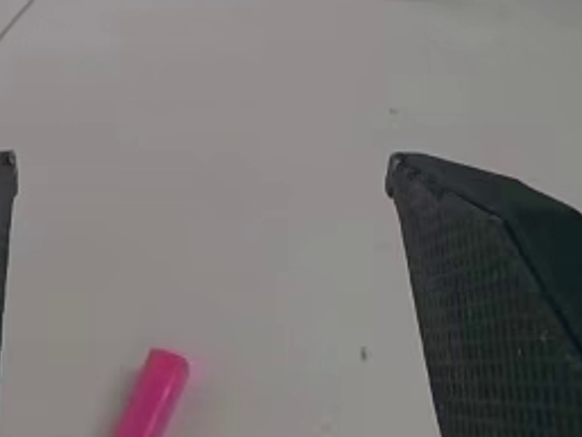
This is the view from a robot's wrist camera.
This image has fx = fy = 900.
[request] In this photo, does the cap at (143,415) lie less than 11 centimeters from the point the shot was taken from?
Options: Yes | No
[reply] No
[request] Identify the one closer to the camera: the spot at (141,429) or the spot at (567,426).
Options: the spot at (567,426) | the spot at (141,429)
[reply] the spot at (567,426)
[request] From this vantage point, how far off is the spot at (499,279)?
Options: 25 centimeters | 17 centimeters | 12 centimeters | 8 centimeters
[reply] 8 centimeters
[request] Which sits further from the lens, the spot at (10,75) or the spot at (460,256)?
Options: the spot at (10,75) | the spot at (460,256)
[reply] the spot at (10,75)
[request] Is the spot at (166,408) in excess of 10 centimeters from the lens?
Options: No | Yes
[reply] Yes
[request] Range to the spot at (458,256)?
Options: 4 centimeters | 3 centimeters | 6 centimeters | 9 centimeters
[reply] 9 centimeters
